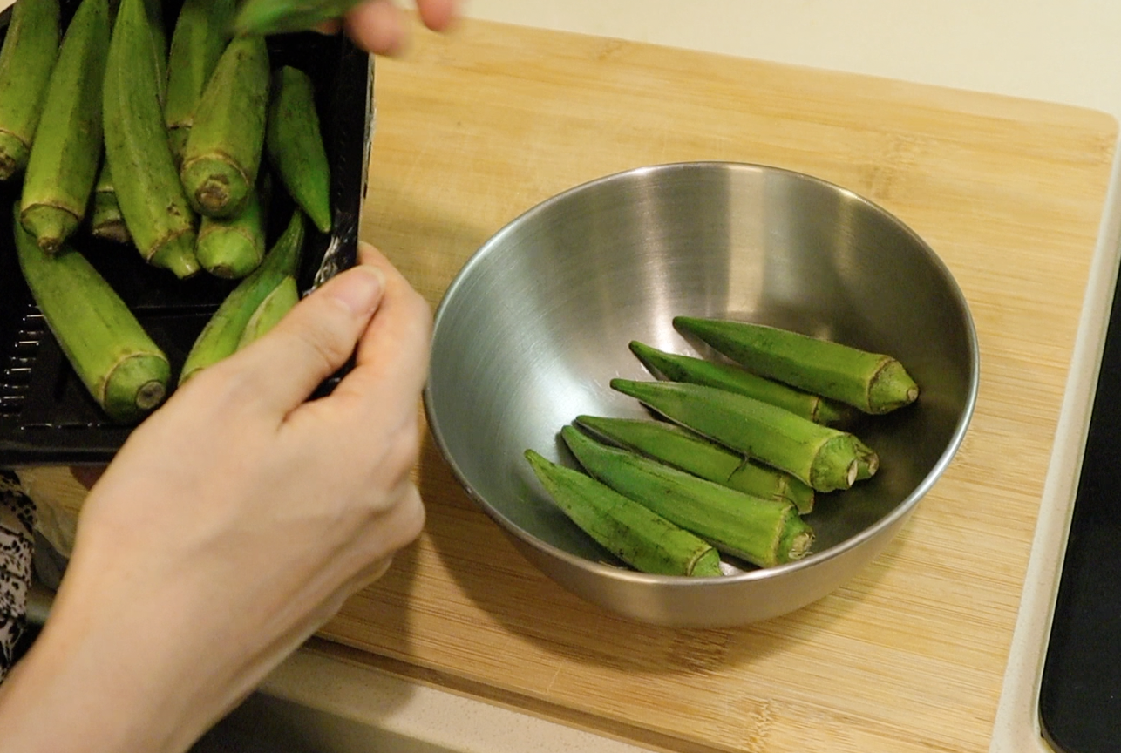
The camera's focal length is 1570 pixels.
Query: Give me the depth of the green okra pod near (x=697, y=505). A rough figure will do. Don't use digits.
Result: five hundred sixty millimetres
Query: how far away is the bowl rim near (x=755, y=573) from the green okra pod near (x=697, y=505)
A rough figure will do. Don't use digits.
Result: seventy-three millimetres
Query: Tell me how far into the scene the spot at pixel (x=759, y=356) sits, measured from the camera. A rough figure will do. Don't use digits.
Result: six hundred thirteen millimetres
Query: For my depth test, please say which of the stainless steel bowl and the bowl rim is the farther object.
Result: the stainless steel bowl
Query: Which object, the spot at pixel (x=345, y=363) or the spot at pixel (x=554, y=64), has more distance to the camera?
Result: the spot at pixel (x=554, y=64)
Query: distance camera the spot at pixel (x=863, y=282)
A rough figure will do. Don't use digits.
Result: six hundred twelve millimetres
